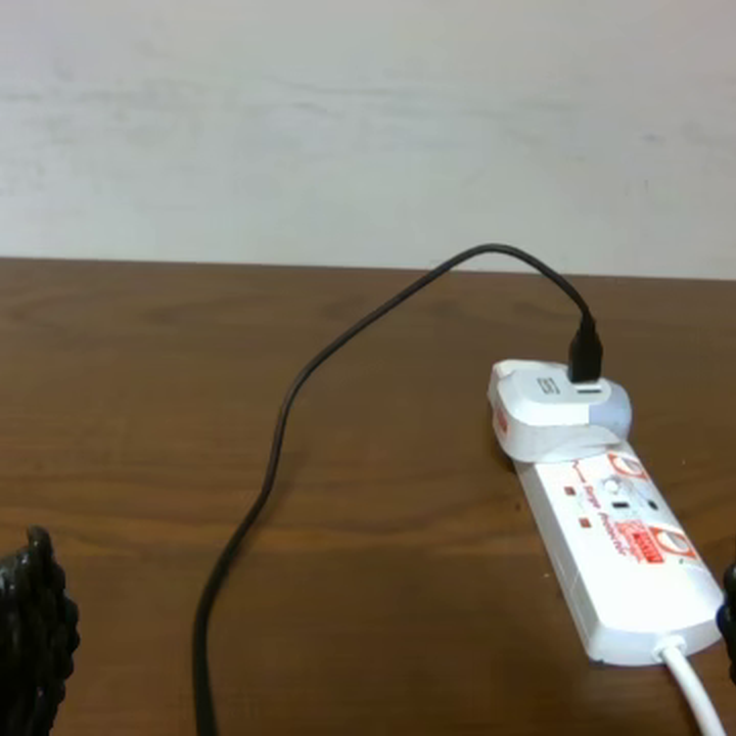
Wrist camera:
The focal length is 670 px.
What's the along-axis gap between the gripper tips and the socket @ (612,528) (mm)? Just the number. 176
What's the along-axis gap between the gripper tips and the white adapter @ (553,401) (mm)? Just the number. 228
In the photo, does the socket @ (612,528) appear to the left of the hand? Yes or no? no
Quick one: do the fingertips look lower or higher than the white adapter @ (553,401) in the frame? lower
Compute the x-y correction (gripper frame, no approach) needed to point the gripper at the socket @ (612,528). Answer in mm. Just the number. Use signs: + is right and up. 103, -124
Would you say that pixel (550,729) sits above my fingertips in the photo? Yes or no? no
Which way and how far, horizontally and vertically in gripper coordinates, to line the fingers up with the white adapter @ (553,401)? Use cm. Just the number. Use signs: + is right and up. 8.3, -8.6
